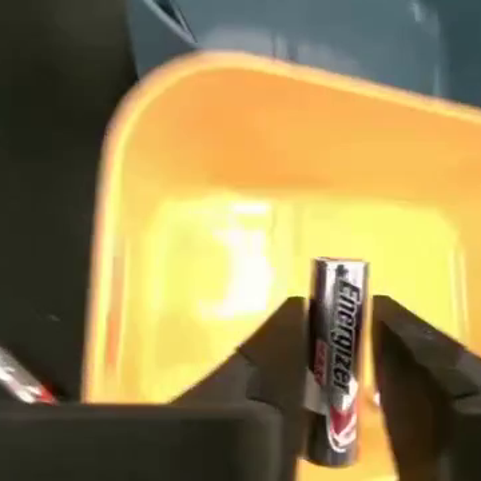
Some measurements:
Prompt: How far ahead of your fingertips is the yellow bin at pixel (167,241), counting only the way the gripper faces? A rough figure will do.
Response: 5 inches

Prompt: lateral delta fingertips to the yellow bin at pixel (167,241)
A rough figure will do.
Response: left: 3 inches

Prompt: Estimate the camera's range to the silvery battery at pixel (337,350). A rough figure will do.
Response: 4 inches

